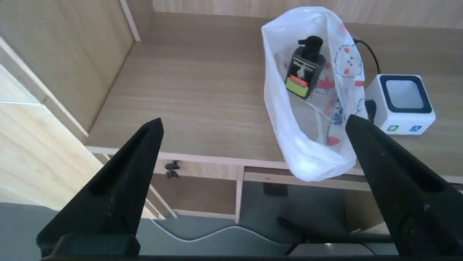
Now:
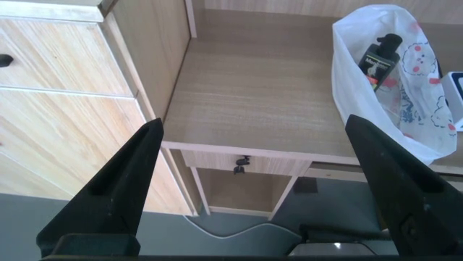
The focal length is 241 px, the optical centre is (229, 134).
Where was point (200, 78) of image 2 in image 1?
[136, 82]
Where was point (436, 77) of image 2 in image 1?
[362, 79]
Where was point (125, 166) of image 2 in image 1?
on the gripper
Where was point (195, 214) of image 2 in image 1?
[162, 218]
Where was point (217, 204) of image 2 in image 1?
[182, 207]
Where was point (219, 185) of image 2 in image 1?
[184, 188]
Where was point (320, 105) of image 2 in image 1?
[253, 108]
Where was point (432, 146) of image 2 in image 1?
[349, 150]
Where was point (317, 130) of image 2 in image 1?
[246, 133]
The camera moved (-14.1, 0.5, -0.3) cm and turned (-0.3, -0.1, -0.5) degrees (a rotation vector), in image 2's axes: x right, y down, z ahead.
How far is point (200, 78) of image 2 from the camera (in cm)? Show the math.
In image 1: (136, 82)
Lens distortion: small
With the camera's turn undone = (136, 82) rotated by (0.3, 0.1, 0.5) degrees = (137, 80)
Disparity in x = 137 − 200 = -63 px
Pixels from centre = 137 − 229 = -92 px
Depth = (focal length × move right − pixels from centre × move ahead) ÷ disparity = (241 × (-14.1) − (-92) × (-0.3)) ÷ (-63) = (-3398.1 − 27.6) ÷ (-63) = -3425.7 ÷ (-63) = 54.4 cm
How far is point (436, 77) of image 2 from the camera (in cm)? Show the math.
In image 1: (362, 79)
Lens distortion: small
With the camera's turn undone = (362, 79) rotated by (0.3, 0.1, 0.5) degrees = (363, 79)
Disparity in x = 363 − 436 = -73 px
Pixels from centre = 363 − 229 = 134 px
Depth = (focal length × move right − pixels from centre × move ahead) ÷ disparity = (241 × (-14.1) − 134 × (-0.3)) ÷ (-73) = (-3398.1 − (-40.2)) ÷ (-73) = -3357.9 ÷ (-73) = 46.0 cm
